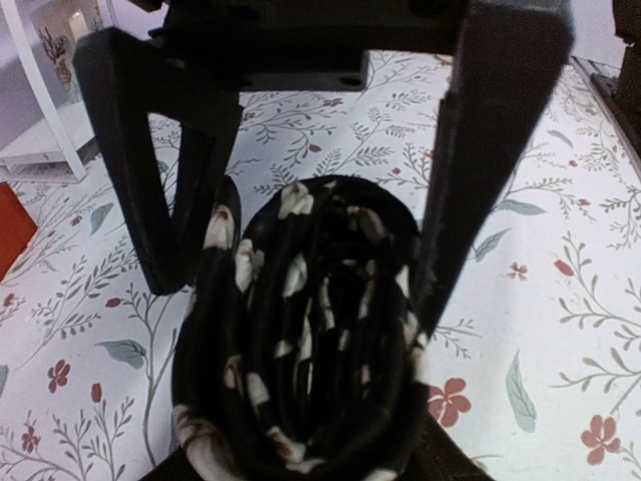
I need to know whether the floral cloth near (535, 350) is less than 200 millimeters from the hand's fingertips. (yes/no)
Yes.

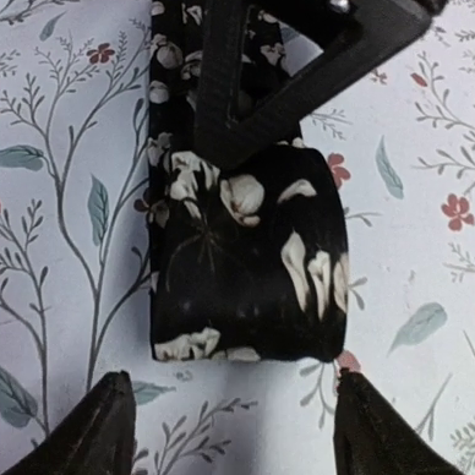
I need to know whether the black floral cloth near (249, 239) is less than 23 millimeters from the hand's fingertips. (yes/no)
No.

